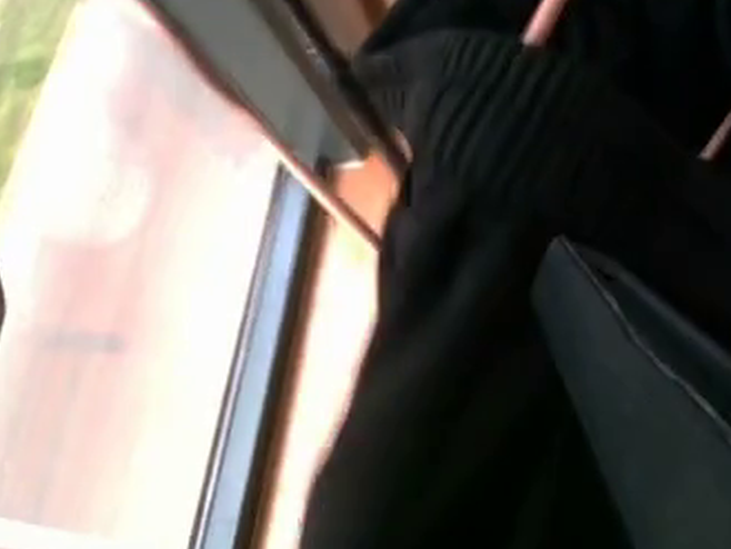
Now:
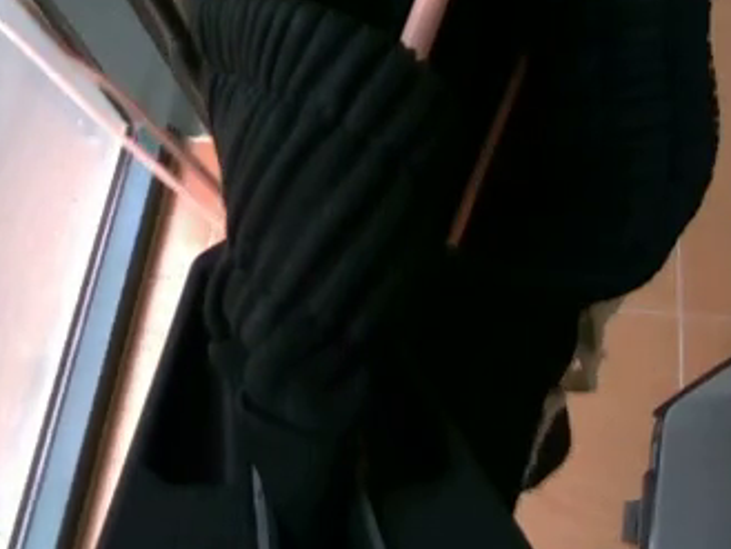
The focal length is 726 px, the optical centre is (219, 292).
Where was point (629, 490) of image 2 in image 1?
out of view
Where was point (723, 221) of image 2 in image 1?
out of view
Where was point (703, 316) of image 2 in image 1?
out of view
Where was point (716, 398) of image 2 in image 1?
out of view
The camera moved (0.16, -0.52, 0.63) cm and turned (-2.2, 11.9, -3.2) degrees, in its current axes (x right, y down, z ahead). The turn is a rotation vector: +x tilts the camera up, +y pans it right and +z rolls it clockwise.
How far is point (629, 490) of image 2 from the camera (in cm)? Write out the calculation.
Same point in image 1: out of view, so can't triangulate
Depth by eye ≈ 105.7 cm
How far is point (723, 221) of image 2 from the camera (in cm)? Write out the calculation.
Same point in image 1: out of view, so can't triangulate
Depth by eye ≈ 117.1 cm
